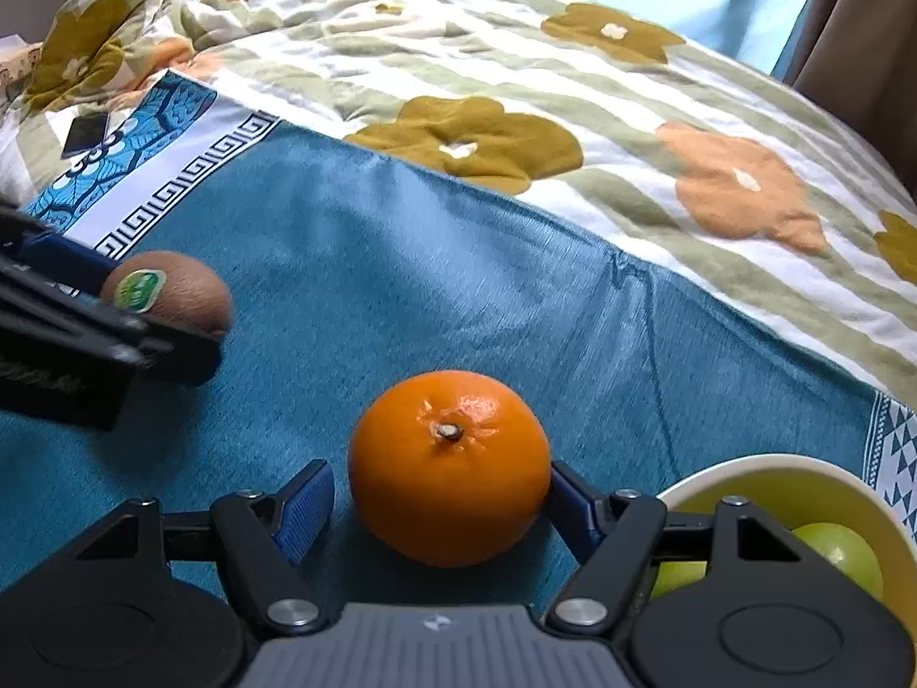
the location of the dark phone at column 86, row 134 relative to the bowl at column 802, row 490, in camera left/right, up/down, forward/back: 746 mm left, 437 mm up and 493 mm forward
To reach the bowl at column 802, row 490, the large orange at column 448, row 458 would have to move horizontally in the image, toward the right.
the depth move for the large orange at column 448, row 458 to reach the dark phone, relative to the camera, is farther
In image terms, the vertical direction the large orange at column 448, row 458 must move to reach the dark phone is up.
